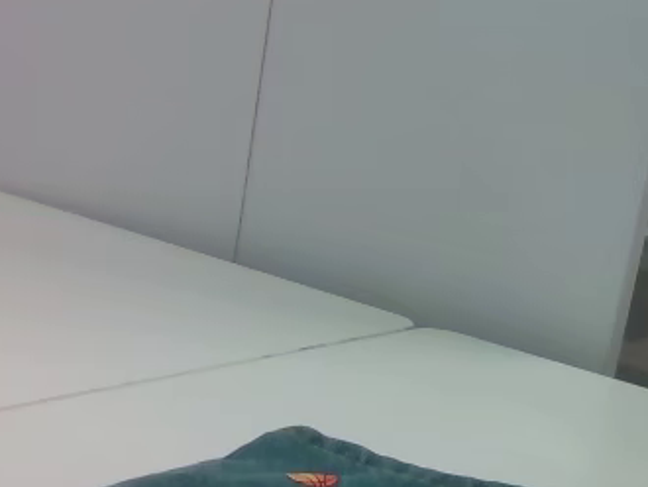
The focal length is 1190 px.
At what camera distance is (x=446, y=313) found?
3.459ft

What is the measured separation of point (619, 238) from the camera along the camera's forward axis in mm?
970

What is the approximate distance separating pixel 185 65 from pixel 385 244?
0.892 ft

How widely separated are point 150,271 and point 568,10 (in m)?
0.415

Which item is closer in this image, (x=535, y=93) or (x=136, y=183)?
(x=535, y=93)

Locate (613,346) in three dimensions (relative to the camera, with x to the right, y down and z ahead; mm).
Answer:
(242, 86, 982)

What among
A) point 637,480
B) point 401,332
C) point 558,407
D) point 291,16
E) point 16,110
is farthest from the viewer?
point 16,110

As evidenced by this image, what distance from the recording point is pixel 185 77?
1.181 meters

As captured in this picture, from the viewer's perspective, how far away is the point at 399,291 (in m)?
1.076

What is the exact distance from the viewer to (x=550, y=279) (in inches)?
39.49

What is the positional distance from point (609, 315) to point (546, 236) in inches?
3.35

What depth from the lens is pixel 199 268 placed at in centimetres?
108.7

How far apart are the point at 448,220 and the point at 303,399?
350 mm

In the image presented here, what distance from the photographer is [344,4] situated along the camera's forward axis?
1.089m

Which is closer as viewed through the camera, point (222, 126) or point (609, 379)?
point (609, 379)

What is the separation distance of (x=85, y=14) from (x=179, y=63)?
12.2cm

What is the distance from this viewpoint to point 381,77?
1073 mm

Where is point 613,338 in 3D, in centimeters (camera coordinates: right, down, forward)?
(24.1, 7.9, 98.0)

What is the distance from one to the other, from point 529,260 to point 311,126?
9.62 inches

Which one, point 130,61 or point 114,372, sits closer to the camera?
point 114,372

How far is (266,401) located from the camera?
72.6cm

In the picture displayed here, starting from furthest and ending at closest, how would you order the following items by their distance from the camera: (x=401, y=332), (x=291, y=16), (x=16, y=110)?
(x=16, y=110)
(x=291, y=16)
(x=401, y=332)

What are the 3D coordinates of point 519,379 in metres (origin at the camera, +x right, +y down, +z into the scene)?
(0.145, 0.101, 0.877)
